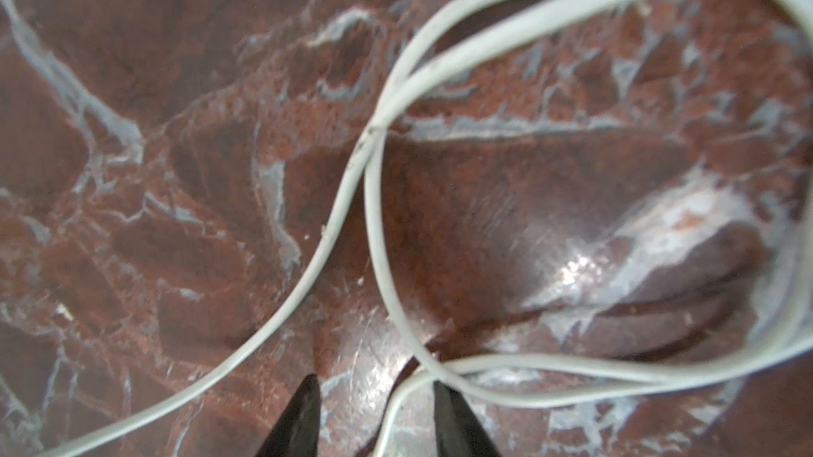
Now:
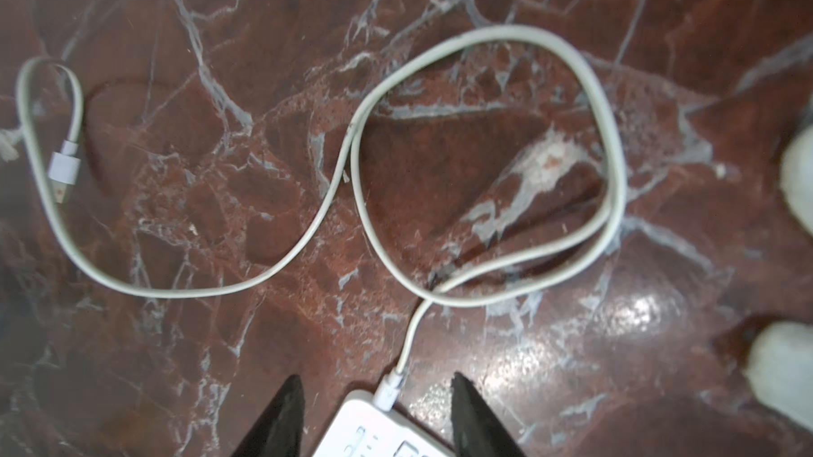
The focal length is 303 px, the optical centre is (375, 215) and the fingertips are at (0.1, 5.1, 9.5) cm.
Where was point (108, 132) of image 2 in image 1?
out of view
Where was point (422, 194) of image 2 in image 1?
[462, 266]
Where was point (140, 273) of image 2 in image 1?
out of view
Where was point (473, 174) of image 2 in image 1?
[552, 236]
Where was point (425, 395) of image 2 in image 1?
out of view
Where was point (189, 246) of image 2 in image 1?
[63, 336]
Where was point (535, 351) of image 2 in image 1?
out of view
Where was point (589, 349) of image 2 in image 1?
out of view
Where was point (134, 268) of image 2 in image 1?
out of view
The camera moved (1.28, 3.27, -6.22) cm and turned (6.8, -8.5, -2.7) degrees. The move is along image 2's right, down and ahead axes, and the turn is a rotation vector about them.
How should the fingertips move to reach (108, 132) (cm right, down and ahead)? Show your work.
In image 1: out of view, so can't triangulate
Estimated depth ≈ 18.6 cm
Right of the camera ≈ -16.4 cm
Down from the camera ≈ -4.7 cm
Offset = (right, down, depth) - fingertips = (-16.4, -4.7, 18.6) - (0.1, 5.1, 9.5) = (-16.5, -9.8, 9.1) cm
Would the fingertips close on that exact spot? no
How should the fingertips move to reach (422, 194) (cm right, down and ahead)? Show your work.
In image 1: (462, 266)
Lens distortion: small
Without the rotation = (462, 266) rotated by (-6.8, 8.5, 2.7) degrees = (513, 314)
Shift in y = 314 - 194 = 120 px
Pixels from centre = 314 - 215 = 99 px
Depth = (focal length * move down - pixels from centre * move ahead) / shift = (303 * 3.27 - 99 * (-6.22)) / 120 = (990.81 - (-615.78)) / 120 = 1606.59 / 120 = 13.4 cm
Right of the camera = (x - centre x) * depth / focal length = (422 - 375) * 13.4 / 303 = 2.1 cm
Down from the camera = (y - centre y) * depth / focal length = (194 - 215) * 13.4 / 303 = -0.9 cm
Offset = (right, down, depth) - fingertips = (2.1, -0.9, 13.4) - (0.1, 5.1, 9.5) = (2.0, -6.0, 3.9) cm
Would the fingertips close on that exact spot? no
